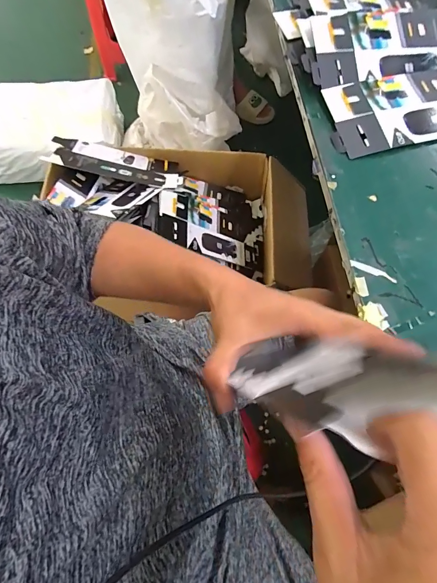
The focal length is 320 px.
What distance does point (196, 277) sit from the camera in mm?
299

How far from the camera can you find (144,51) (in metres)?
1.08

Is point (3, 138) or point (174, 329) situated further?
point (3, 138)

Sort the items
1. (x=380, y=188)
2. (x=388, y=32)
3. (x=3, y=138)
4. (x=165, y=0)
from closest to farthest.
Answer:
1. (x=380, y=188)
2. (x=388, y=32)
3. (x=165, y=0)
4. (x=3, y=138)

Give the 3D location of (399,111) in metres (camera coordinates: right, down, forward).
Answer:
(0.315, -0.312, 0.523)

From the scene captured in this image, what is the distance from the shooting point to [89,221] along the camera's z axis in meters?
0.37

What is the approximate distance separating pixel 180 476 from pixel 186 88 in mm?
1127

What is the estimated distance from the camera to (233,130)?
1182 mm

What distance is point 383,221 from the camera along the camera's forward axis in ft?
1.54

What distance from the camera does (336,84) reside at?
0.54 meters

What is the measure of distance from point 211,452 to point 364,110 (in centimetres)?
60.7

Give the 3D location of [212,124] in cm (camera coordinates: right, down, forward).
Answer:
(-1.9, -58.3, 109.5)

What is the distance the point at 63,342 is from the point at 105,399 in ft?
0.21

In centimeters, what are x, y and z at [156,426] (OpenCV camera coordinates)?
(-6.7, 14.8, 36.9)

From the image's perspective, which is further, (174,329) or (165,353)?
(174,329)

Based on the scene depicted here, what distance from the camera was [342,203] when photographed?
0.48 meters

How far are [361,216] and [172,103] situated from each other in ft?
2.73

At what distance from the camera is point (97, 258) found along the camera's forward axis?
1.165 ft

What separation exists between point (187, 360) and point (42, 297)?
11.07 inches

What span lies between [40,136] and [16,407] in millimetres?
1465

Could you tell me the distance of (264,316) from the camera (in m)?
0.25

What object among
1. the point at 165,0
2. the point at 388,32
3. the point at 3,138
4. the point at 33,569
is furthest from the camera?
the point at 3,138

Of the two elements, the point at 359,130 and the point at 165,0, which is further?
the point at 165,0
